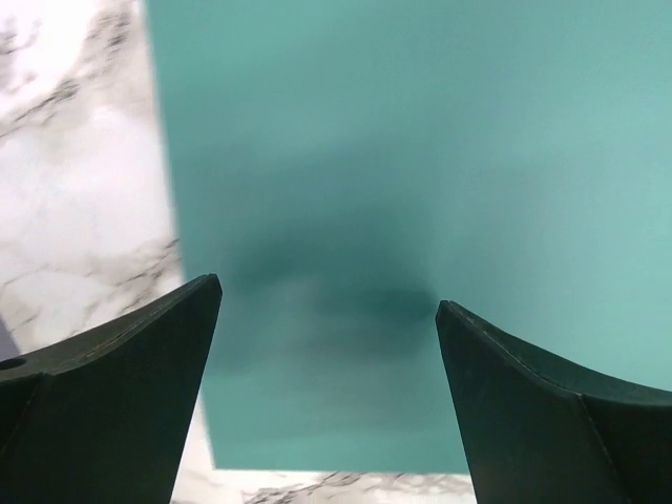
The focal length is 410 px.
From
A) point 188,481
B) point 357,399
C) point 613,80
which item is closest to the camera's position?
point 613,80

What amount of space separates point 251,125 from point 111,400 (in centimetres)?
11.2

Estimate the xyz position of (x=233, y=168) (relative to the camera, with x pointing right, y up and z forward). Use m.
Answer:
(-0.043, 0.036, 0.166)

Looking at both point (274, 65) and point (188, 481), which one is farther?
point (188, 481)

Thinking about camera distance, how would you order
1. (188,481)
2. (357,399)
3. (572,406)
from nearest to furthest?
(572,406) → (357,399) → (188,481)

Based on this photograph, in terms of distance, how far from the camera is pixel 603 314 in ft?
0.552

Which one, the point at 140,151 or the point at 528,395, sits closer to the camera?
the point at 528,395

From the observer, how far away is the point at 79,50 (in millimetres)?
158

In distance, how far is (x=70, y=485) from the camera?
0.073m

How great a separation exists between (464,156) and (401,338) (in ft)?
0.264

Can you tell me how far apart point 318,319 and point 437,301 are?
0.052m

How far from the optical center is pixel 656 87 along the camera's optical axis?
0.464 ft

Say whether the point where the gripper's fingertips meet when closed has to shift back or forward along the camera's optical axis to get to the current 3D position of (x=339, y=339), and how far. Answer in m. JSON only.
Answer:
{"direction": "forward", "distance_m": 0.035}

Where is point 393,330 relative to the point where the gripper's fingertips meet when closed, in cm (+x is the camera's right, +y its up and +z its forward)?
(3.0, -1.3, 3.0)

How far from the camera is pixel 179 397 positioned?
0.394 ft

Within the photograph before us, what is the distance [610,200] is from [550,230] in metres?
0.024

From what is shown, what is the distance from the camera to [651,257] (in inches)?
6.27

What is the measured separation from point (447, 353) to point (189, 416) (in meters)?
0.085

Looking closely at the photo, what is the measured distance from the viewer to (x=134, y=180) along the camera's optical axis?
172mm

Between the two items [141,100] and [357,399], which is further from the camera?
[357,399]

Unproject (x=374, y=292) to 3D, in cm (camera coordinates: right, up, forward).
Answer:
(1.5, -1.5, 17.5)

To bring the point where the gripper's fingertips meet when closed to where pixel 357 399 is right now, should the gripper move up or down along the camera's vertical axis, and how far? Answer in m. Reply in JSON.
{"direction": "down", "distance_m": 0.048}

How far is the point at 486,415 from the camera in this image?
0.098 m

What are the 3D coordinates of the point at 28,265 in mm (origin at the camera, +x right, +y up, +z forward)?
(-145, -4, 190)

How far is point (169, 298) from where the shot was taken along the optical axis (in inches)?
5.03

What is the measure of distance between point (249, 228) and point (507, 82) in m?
0.114

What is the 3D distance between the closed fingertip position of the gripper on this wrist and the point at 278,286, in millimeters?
37
